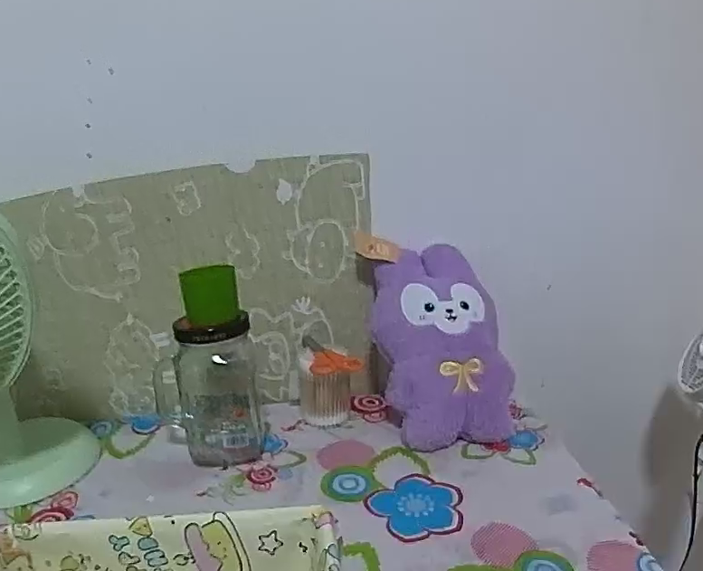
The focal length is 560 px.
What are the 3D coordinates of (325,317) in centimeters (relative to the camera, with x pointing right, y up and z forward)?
(-3.1, -3.7, 64.9)

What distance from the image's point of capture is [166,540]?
0.271 metres

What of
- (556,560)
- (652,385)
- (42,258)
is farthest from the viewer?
(652,385)

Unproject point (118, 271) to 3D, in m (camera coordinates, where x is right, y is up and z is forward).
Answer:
(-0.259, 0.024, 0.594)

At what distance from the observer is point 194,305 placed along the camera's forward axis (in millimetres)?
486

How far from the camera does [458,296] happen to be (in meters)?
0.582

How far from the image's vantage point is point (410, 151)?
62.8 cm

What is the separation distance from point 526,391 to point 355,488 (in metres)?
0.344

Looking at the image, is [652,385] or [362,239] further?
[652,385]

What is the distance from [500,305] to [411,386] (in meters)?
0.207

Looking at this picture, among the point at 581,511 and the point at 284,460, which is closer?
the point at 581,511

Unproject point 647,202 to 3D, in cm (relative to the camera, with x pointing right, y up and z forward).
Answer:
(41.2, 13.7, 69.5)

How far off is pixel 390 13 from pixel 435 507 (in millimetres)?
519

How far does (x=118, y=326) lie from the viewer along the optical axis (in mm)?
606

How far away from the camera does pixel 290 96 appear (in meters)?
0.592

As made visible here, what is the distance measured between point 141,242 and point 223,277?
6.40 inches

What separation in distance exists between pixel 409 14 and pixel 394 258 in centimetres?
28.9

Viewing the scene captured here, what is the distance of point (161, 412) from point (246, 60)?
425 mm

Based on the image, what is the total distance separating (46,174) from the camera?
21.89 inches

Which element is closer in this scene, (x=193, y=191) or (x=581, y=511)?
(x=581, y=511)

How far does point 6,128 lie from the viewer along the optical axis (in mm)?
534

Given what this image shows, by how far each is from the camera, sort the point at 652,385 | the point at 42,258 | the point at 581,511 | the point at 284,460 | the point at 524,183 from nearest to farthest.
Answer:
the point at 581,511, the point at 284,460, the point at 42,258, the point at 524,183, the point at 652,385

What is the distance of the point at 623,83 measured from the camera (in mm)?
655
